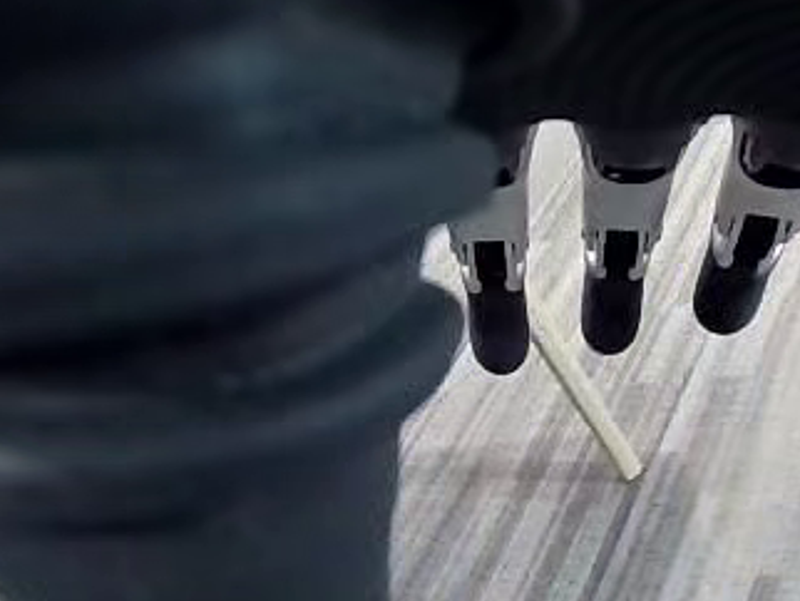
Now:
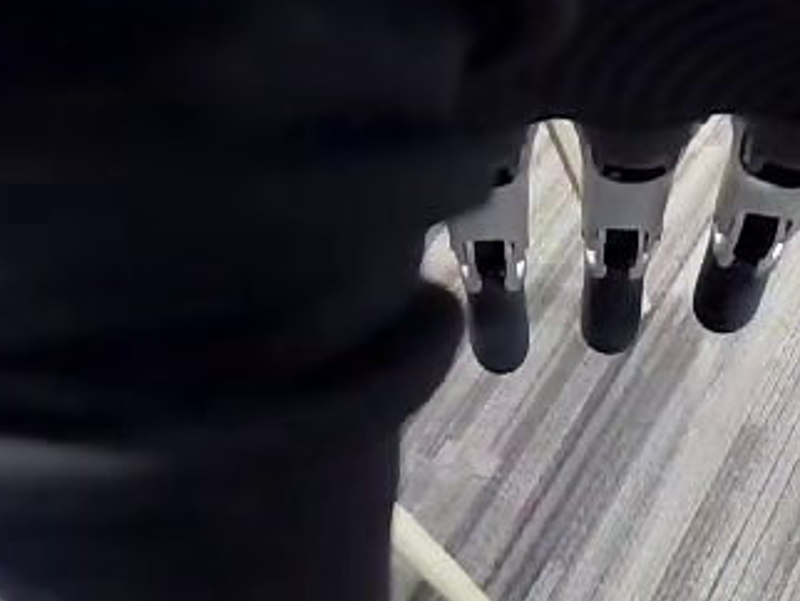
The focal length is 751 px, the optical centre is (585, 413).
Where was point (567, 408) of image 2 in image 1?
[571, 581]
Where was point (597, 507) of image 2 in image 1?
out of view
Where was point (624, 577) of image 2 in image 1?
out of view
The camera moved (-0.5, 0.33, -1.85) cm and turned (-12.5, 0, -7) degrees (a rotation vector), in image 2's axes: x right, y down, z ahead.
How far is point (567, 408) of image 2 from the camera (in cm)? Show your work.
Match in image 1: (571, 581)
Lens distortion: small
Corrected for the turn = (571, 581) rotated by (12.5, 0, 7) degrees = (561, 412)
Disparity in x = 561 − 567 = -6 px, too small to triangulate
Depth ≈ 71.6 cm
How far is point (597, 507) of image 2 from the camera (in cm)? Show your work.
Match in image 1: out of view, so can't triangulate
Depth ≈ 64.2 cm
